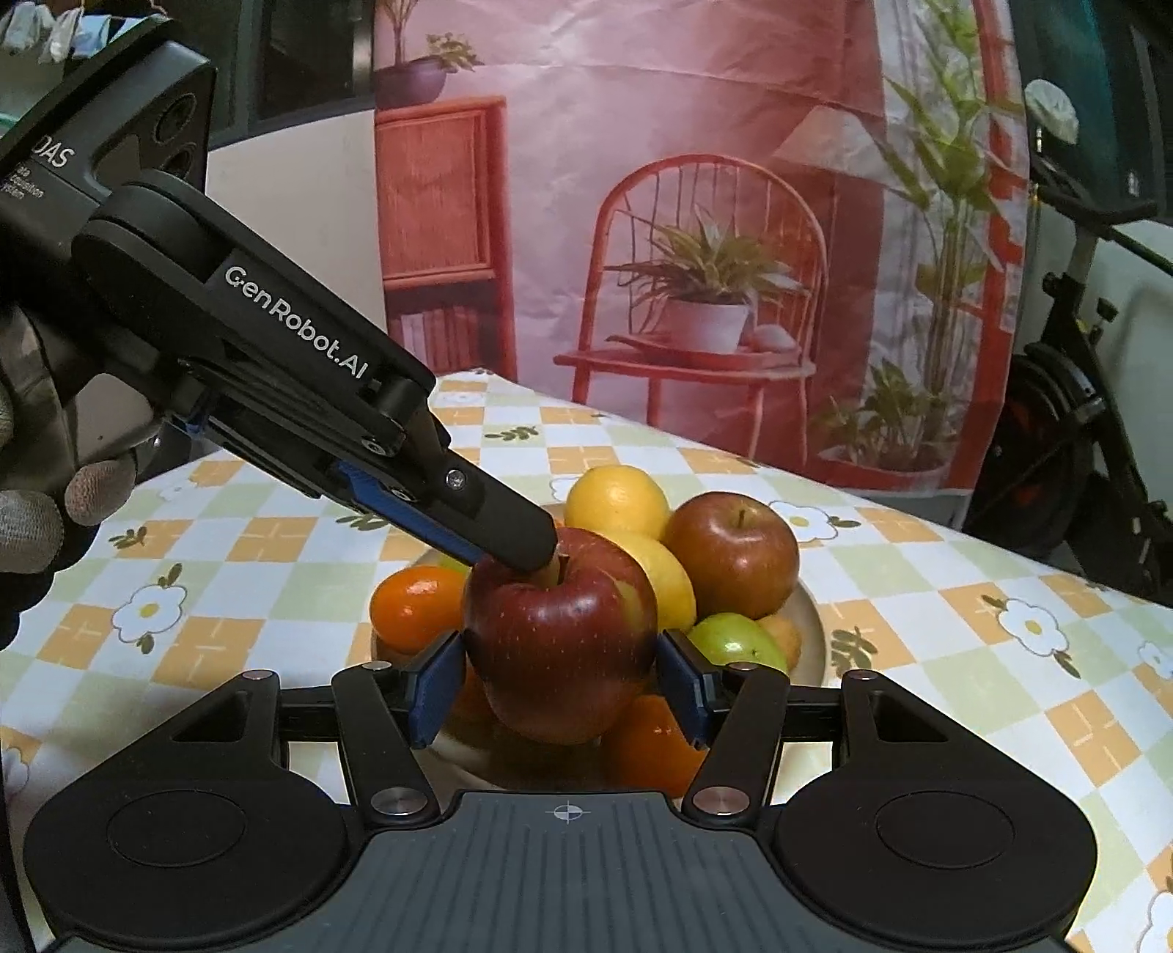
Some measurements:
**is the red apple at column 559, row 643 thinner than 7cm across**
yes

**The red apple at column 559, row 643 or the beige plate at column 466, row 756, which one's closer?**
red apple

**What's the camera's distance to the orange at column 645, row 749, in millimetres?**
158

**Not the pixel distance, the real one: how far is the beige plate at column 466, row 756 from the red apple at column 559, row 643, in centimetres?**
8.9

